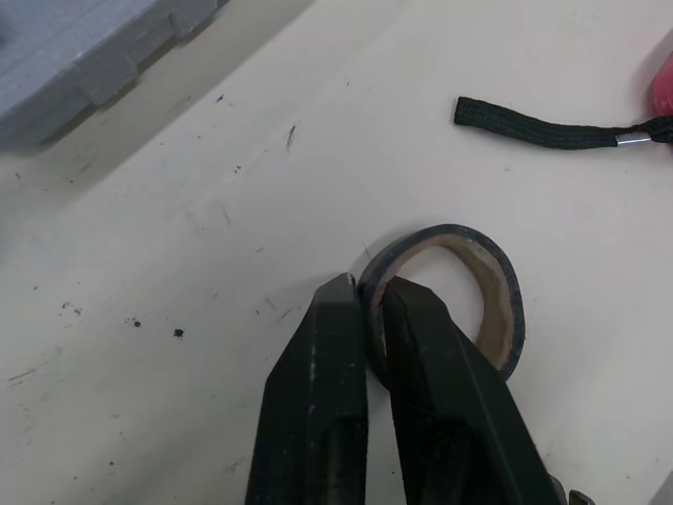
Find the distance between the black tape roll and the camera. Measure in mm. Return JSON.
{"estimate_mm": 108}
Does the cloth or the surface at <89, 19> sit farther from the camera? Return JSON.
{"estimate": null}
